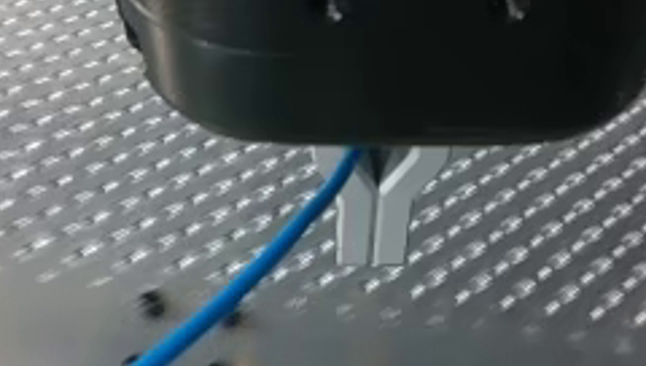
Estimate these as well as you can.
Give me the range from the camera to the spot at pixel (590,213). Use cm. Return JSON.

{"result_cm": 40.6}

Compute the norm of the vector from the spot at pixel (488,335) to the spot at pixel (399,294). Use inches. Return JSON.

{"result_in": 1.6}

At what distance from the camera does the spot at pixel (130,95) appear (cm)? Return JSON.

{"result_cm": 42.1}

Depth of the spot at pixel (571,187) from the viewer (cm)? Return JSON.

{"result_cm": 42.0}

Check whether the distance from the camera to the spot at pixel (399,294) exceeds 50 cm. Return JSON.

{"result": false}

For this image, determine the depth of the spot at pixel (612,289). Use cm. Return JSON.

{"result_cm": 36.9}

